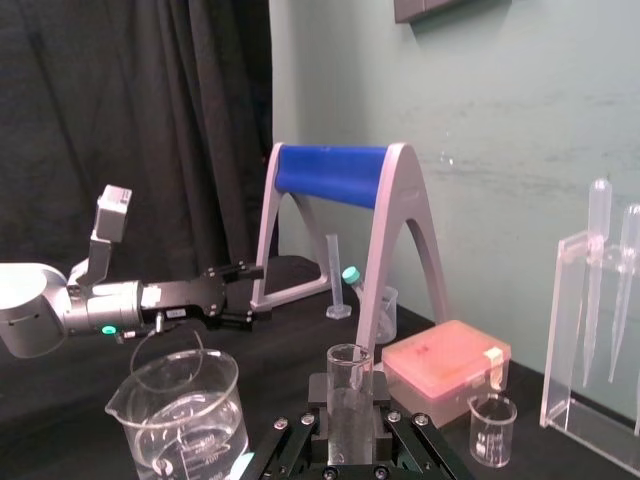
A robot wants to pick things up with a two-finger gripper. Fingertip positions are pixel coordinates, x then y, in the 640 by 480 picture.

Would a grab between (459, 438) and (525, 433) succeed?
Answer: Yes

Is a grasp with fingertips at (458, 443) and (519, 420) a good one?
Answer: Yes

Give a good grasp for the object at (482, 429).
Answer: [[455, 426], [527, 442]]

